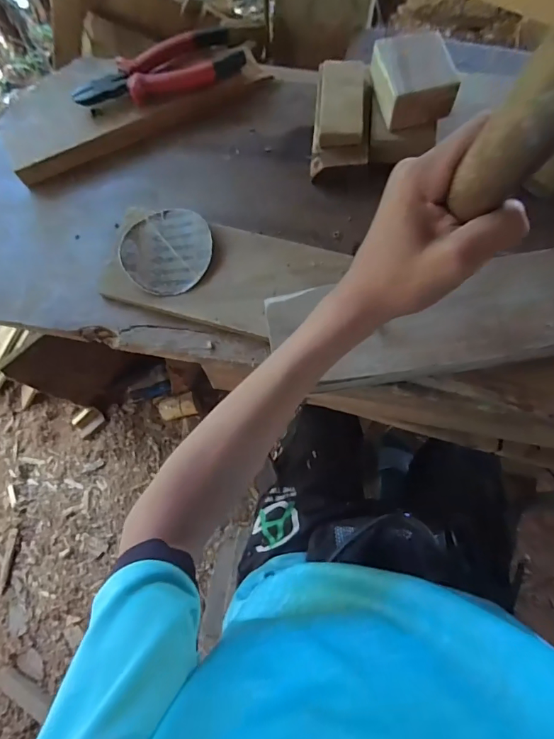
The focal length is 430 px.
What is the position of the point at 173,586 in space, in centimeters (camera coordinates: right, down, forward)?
(-5.8, 12.1, 23.8)

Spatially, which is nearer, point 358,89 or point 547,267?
point 547,267

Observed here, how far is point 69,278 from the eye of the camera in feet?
1.432

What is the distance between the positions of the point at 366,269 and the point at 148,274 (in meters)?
0.258

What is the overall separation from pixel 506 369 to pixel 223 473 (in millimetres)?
261

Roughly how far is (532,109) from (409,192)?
0.198 feet

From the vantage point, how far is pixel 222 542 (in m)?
0.604

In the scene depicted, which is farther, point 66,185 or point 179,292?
point 66,185

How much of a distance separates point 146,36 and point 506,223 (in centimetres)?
60.1

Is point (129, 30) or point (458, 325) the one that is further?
point (129, 30)

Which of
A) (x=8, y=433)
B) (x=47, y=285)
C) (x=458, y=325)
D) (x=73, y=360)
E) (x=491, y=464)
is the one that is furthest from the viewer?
(x=8, y=433)

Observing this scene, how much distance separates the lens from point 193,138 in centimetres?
49.6

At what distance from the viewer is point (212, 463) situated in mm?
258

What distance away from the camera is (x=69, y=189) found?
475mm

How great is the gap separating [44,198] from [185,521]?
39.9cm

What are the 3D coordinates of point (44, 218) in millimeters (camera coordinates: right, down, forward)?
(-251, -163, 461)

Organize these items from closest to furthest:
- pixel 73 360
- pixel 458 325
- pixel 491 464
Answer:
pixel 458 325 → pixel 491 464 → pixel 73 360

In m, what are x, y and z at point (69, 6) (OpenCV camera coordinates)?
(-0.258, -0.450, 0.530)

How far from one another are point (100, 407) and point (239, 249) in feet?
3.064

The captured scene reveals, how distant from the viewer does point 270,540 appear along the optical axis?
0.500m

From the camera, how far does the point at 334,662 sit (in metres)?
0.240

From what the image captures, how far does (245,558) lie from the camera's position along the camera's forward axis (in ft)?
1.672

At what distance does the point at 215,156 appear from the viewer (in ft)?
1.578
